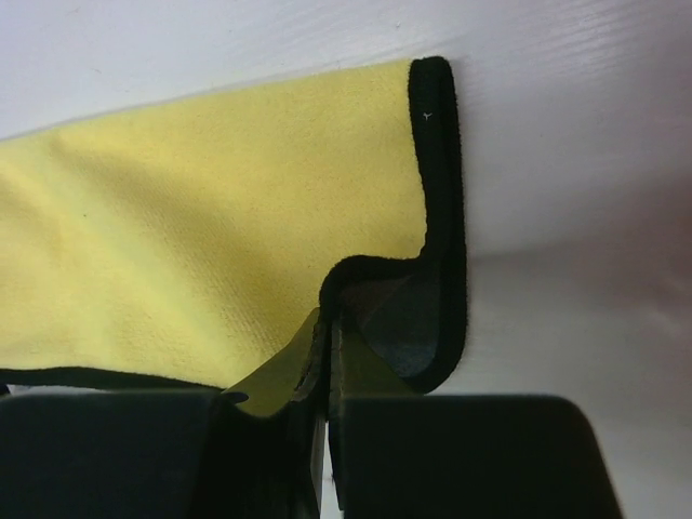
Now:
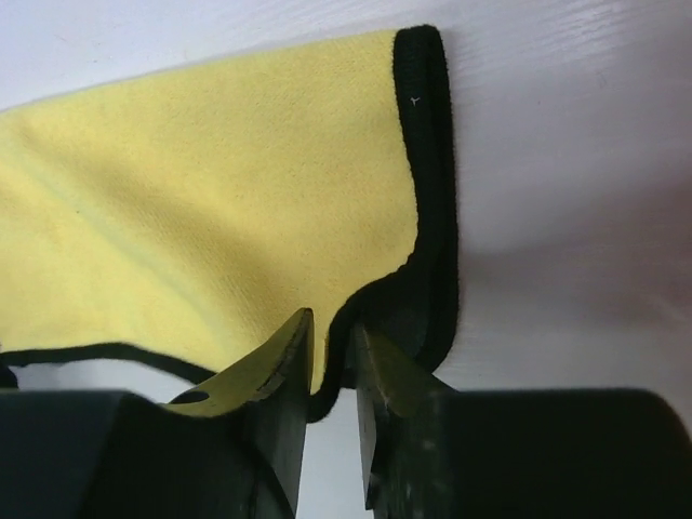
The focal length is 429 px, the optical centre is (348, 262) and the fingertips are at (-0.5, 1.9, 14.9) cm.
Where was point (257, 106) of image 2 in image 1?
[279, 123]
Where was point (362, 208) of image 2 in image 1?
[373, 220]
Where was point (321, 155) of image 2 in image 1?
[337, 169]
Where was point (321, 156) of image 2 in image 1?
[337, 171]
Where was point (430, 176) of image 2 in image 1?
[440, 189]
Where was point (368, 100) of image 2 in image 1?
[383, 116]
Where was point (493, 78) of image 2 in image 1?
[499, 99]
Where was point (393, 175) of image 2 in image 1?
[404, 189]
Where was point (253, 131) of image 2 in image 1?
[273, 147]
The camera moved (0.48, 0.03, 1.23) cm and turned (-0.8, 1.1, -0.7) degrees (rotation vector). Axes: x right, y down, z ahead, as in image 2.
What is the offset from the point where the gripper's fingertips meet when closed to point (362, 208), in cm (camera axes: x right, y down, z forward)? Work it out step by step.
Match in image 1: (373, 220)
Lens distortion: small
Without the rotation = (373, 220) rotated by (0.8, -1.1, 0.7) degrees = (365, 214)
Parallax in y = 214 − 208 = 6 px, too small to triangulate
Depth ≈ 16.2 cm
Right of the camera = (x − centre x) × depth ÷ focal length = (362 − 348) × 16.2 ÷ 429 = 0.5 cm
Down from the camera = (y − centre y) × depth ÷ focal length = (208 − 262) × 16.2 ÷ 429 = -2.0 cm
Offset = (right, down, depth) − fingertips = (0.5, -2.0, 16.2) − (-0.5, 1.9, 14.9) = (1.0, -3.9, 1.3) cm
If I closed now, would that point be between the fingertips? no
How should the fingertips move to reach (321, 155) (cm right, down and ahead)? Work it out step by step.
Match in image 1: (337, 169)
Lens distortion: small
Without the rotation = (337, 169) rotated by (0.8, -1.1, 0.7) degrees = (330, 162)
Parallax in x = 330 − 321 = 9 px, too small to triangulate
Depth ≈ 16.0 cm
Right of the camera = (x − centre x) × depth ÷ focal length = (321 − 348) × 16.0 ÷ 429 = -1.0 cm
Down from the camera = (y − centre y) × depth ÷ focal length = (155 − 262) × 16.0 ÷ 429 = -4.0 cm
Offset = (right, down, depth) − fingertips = (-1.0, -4.0, 16.0) − (-0.5, 1.9, 14.9) = (-0.5, -5.9, 1.1) cm
If I closed now, would that point be between the fingertips? no
